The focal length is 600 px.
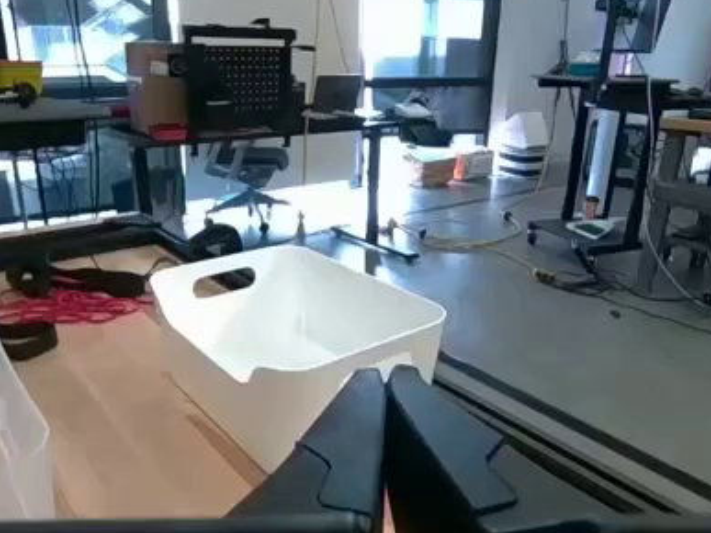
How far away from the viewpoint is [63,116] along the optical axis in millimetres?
1050

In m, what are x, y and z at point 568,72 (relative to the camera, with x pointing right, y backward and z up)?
(1.164, -3.355, 1.057)

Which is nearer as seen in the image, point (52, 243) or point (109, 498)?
point (109, 498)

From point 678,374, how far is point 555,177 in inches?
142.44

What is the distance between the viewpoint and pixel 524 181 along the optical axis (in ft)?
18.177

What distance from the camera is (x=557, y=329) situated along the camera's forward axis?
2.655 m

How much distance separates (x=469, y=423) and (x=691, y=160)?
353.3 cm

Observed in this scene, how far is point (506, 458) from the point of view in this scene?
0.069 metres

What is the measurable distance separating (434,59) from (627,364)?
3.572 m

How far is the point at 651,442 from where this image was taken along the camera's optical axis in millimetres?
1874

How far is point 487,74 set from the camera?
564.7cm

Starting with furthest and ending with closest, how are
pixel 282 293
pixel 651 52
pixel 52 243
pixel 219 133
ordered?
pixel 651 52
pixel 219 133
pixel 52 243
pixel 282 293

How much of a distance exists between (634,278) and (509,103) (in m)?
3.052

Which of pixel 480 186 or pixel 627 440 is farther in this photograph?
pixel 480 186

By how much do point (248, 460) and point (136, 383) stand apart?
0.135 metres

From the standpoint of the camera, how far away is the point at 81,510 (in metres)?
0.319

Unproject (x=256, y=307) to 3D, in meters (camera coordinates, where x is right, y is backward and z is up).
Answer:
(-0.085, -0.509, -0.036)

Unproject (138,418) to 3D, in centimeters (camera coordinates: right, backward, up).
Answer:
(-15.1, -40.4, -10.5)

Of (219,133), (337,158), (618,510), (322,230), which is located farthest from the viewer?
(337,158)

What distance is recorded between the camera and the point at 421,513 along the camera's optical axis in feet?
0.246

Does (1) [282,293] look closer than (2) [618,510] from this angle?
No

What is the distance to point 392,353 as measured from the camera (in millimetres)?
351

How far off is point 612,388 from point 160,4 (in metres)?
3.176
